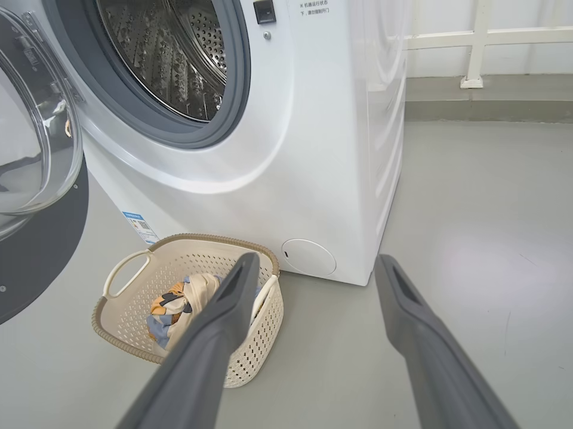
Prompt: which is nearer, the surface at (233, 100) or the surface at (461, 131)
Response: surface at (233, 100)

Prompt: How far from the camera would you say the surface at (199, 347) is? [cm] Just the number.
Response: 6

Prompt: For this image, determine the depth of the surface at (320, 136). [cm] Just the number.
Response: 36

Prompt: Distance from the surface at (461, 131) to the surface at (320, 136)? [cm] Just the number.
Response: 78

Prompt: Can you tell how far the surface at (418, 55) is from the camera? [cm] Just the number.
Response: 106

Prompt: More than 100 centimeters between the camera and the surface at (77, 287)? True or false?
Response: False.

